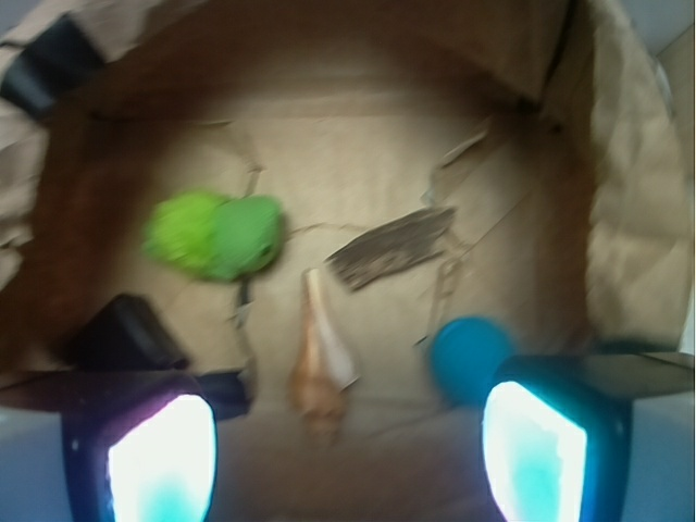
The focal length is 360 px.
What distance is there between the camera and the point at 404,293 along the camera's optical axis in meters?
0.195

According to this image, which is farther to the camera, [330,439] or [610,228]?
[330,439]

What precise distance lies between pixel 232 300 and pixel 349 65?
14.4 cm

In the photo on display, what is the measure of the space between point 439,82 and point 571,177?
0.086m

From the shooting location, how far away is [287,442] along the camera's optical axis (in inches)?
7.77

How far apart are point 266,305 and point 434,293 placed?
0.303ft

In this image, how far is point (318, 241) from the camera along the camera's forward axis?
7.94 inches

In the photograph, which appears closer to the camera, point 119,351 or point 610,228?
point 610,228

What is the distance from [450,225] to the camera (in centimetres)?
18.8

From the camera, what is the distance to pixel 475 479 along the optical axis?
0.610 ft

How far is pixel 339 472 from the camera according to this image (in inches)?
7.64

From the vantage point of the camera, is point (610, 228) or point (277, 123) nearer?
point (610, 228)

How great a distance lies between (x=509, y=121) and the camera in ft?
0.619

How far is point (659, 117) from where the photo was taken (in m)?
0.089

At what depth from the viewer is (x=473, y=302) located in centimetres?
19.0

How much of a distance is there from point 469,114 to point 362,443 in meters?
0.189

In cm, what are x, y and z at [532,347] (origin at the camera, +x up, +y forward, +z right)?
(-4.3, 18.6, 10.7)

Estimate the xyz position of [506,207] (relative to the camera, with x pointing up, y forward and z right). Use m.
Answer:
(0.031, 0.188, 0.094)

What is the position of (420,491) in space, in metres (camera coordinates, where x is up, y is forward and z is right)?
(-0.122, 0.189, 0.049)

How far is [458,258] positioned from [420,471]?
117 millimetres
